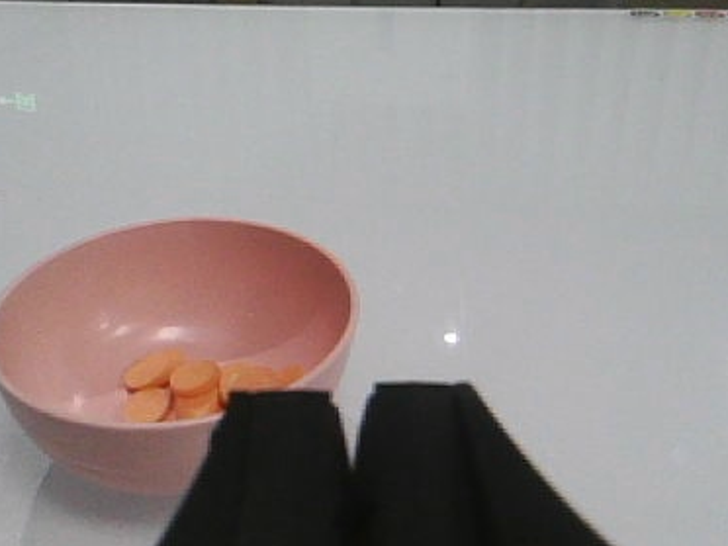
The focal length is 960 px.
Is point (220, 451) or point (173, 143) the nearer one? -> The nearer to the camera, of point (220, 451) and point (173, 143), is point (220, 451).
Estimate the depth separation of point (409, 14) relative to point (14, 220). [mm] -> The distance from the camera to point (409, 14) exceeds that to point (14, 220) by 344 mm.
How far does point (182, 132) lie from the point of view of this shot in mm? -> Point (182, 132) lies at roughly 637 mm from the camera.
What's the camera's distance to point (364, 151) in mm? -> The distance from the camera to point (364, 151) comes out to 613 mm.
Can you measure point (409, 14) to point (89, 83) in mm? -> The estimated distance from point (89, 83) to point (409, 14) is 311 mm.
